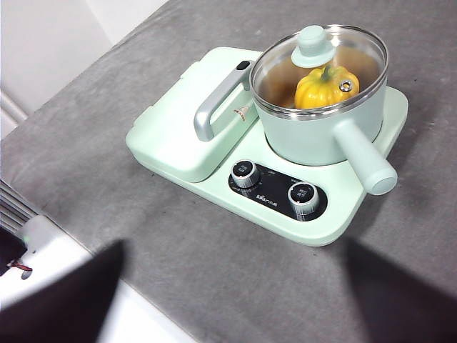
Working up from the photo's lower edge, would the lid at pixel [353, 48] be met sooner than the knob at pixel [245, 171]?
no
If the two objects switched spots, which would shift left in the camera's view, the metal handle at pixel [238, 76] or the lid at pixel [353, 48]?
the lid
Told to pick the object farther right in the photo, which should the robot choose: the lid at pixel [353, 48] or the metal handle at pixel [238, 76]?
the lid
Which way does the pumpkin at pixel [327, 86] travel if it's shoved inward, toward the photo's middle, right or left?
left
